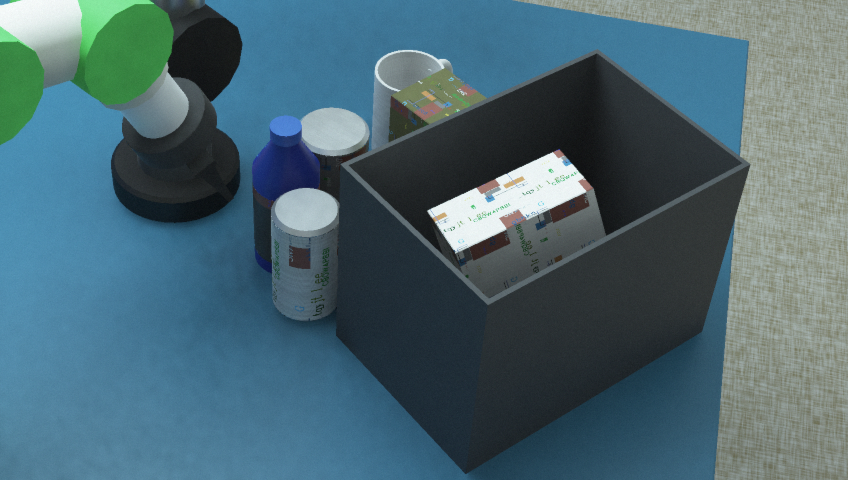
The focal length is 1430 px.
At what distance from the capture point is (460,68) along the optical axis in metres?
1.696

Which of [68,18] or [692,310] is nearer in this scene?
[68,18]

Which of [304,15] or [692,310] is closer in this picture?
[692,310]

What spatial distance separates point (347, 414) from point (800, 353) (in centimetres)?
129.9

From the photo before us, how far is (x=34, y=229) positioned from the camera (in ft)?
4.795

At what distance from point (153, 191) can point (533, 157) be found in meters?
0.388

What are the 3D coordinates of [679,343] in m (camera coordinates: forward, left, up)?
(1.397, -0.249, -0.101)

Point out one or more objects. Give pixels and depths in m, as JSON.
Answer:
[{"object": "can", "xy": [305, 254], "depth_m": 1.324}]

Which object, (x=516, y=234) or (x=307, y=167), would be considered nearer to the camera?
(x=516, y=234)

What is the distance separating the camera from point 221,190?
132.5 cm

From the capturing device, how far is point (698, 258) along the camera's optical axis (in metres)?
1.310

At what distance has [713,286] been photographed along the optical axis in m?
1.367

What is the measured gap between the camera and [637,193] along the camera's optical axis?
55.17 inches

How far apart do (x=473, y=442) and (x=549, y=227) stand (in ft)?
0.652

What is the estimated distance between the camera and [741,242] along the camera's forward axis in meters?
2.593

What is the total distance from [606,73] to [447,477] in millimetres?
411

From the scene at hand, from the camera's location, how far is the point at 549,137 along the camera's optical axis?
140.0 centimetres

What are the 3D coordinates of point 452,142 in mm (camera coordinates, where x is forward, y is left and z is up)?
(1304, -26, 89)
